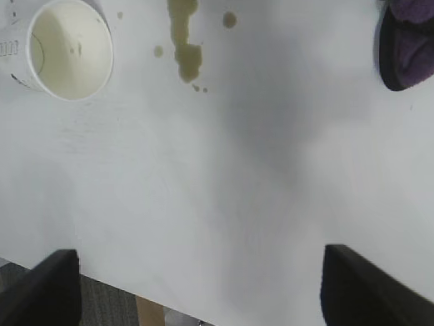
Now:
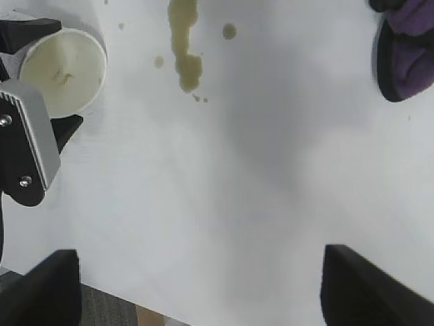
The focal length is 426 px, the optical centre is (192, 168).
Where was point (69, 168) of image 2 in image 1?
[68, 159]
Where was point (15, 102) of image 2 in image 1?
moved
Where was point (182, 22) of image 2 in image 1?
[181, 10]
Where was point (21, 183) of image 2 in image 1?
moved
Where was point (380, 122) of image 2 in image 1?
[381, 112]
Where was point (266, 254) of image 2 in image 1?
[265, 245]
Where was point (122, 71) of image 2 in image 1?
[121, 61]
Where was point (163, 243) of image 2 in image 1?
[163, 234]
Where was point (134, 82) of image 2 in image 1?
[133, 72]
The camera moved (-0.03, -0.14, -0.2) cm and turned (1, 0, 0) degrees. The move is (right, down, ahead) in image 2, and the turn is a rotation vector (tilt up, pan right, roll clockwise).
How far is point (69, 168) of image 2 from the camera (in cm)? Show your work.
Same point in image 1: (68, 159)
Lens distortion: small
With the camera's turn undone = (68, 159) rotated by (-1, 0, 0) degrees = (68, 166)
Shift in y = 166 - 168 = -2 px, too small to triangulate
Depth: about 47.5 cm
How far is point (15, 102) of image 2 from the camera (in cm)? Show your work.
Same point in image 1: it moved, so can't triangulate
Depth: about 24.5 cm
